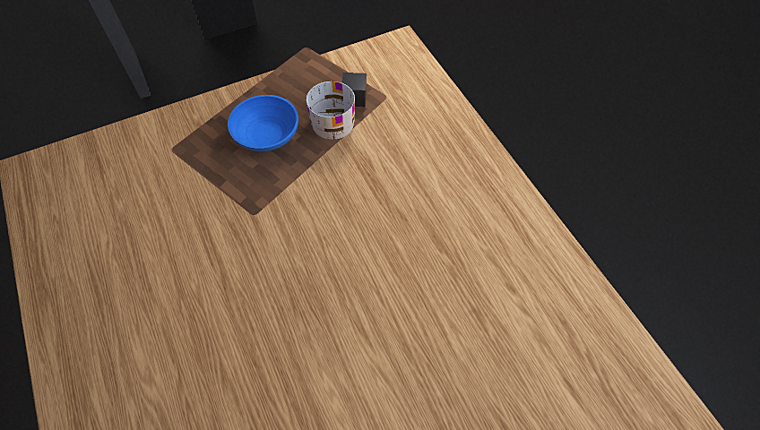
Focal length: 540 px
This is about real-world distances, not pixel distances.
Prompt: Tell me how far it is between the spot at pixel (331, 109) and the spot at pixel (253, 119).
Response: 7in

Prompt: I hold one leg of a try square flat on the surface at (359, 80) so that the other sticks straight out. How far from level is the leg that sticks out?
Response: 90 degrees

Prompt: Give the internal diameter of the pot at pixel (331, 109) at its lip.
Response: 4in

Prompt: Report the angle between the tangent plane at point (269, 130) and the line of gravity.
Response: 90 degrees

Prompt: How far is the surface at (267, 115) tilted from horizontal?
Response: 35 degrees

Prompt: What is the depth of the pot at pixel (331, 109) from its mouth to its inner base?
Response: 3in

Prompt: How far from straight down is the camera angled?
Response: 31 degrees

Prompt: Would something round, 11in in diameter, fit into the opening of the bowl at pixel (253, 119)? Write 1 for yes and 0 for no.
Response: 0

